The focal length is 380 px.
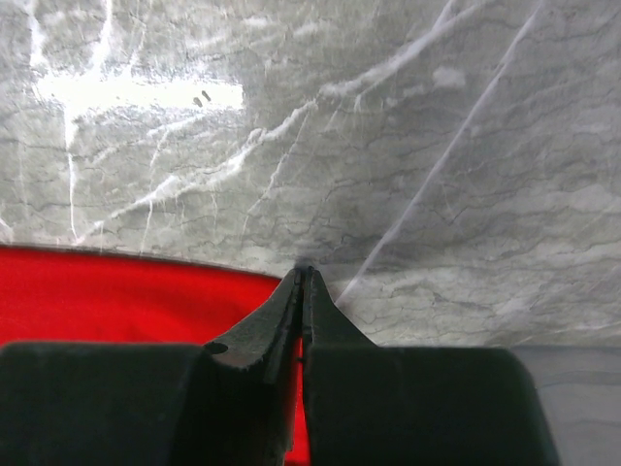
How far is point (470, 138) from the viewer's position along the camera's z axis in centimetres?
11.3

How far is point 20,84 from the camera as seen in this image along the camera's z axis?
103 millimetres

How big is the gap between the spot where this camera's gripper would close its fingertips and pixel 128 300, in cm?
7.4

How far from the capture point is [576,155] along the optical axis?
0.382ft

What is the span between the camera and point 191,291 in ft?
0.506

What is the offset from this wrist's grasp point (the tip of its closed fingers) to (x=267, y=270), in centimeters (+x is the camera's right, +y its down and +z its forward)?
(-1.5, -0.3, 0.0)

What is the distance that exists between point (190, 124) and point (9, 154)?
6.0cm

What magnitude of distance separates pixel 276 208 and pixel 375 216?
1.34 inches

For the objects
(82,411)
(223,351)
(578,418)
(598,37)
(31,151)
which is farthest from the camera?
(578,418)

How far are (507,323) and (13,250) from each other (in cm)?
20.5

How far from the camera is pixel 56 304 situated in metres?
0.157

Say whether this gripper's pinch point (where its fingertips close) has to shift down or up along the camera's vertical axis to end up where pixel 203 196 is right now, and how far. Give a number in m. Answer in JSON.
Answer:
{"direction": "up", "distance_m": 0.030}

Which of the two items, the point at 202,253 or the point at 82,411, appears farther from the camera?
the point at 202,253

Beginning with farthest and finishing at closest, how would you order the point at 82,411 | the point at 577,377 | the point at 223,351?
the point at 577,377, the point at 223,351, the point at 82,411

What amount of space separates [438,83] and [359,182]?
0.121ft

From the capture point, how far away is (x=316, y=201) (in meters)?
0.128

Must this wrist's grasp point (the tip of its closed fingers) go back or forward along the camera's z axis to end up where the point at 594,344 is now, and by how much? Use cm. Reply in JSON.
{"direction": "forward", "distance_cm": 3.1}

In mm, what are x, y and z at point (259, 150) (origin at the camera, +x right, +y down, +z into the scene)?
(-18, -24, 116)

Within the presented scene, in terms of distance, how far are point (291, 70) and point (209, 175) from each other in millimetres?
43

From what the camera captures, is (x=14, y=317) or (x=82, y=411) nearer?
(x=82, y=411)

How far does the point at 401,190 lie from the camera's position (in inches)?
4.92

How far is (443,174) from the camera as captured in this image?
12.1 centimetres

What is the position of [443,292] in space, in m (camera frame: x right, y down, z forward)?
(0.052, 0.025, 0.157)

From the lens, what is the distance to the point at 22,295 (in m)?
0.153

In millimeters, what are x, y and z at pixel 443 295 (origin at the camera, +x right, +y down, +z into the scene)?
(52, 27, 158)

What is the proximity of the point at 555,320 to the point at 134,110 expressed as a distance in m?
0.186

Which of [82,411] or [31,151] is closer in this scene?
[82,411]
